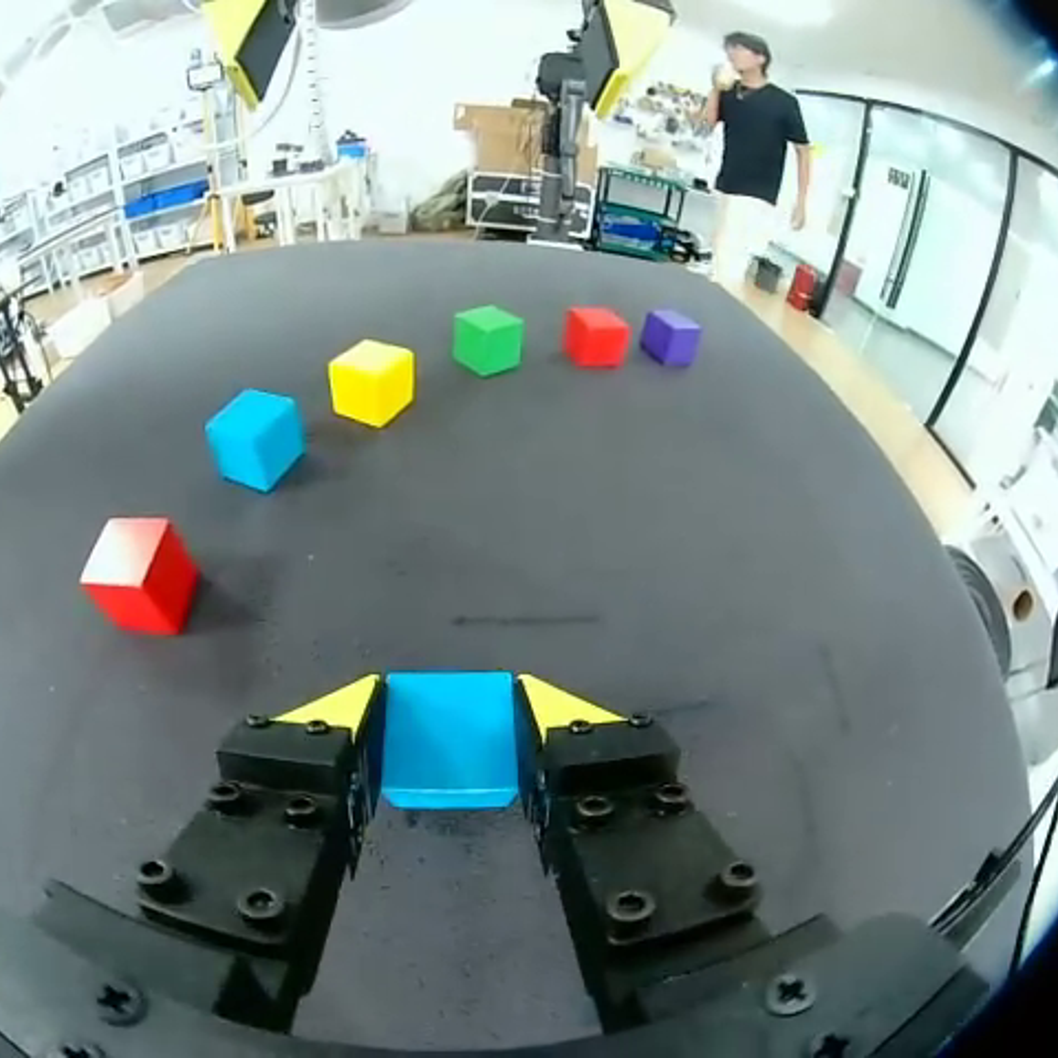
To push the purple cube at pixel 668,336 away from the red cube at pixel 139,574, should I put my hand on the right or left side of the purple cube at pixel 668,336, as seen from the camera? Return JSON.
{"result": "left"}
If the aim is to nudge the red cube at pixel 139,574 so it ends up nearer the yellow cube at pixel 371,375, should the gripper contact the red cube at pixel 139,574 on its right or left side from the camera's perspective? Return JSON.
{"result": "left"}
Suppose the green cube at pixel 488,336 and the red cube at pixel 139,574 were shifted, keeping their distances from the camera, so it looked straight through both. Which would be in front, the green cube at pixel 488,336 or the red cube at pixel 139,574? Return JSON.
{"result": "the red cube"}
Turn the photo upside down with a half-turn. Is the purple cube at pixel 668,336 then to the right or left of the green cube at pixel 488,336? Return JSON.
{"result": "left"}
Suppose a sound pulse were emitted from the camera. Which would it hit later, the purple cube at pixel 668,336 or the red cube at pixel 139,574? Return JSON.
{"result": "the purple cube"}
